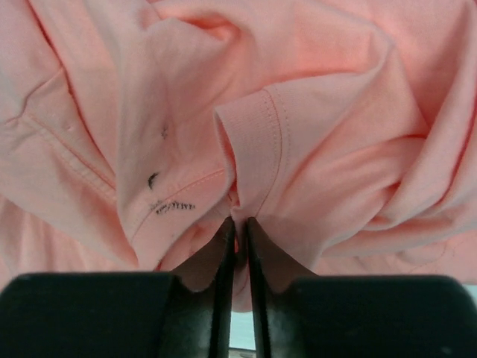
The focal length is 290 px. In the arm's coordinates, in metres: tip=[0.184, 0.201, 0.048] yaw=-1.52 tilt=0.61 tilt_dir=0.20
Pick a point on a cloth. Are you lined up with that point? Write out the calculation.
Cloth: at (158, 119)
Going straight down, the gripper lands at: (241, 218)
Gap right in the picture ≈ -0.036 m
Gap up in the picture ≈ 0.050 m
Picture right, in the arm's axes = (cos(yaw), sin(yaw)) = (cos(-1.52), sin(-1.52)) = (0.051, -0.999)
Picture up, in the arm's axes = (-sin(yaw), cos(yaw)) = (0.999, 0.051)
Move = gap right · picture right + gap up · picture up = -0.036 · (0.051, -0.999) + 0.050 · (0.999, 0.051) = (0.048, 0.039) m
Target = tip + move = (0.184, 0.201) + (0.048, 0.039) = (0.232, 0.240) m
Length of the move = √(0.048² + 0.039²) = 0.062 m
Lined up (within 0.02 m)? 0.062 ≥ 0.02, so no
